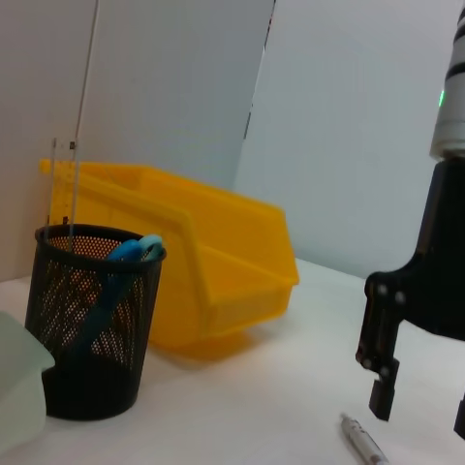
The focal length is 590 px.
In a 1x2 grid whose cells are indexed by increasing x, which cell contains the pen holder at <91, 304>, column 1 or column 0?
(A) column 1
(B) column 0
B
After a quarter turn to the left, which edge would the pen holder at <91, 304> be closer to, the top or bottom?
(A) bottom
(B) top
A
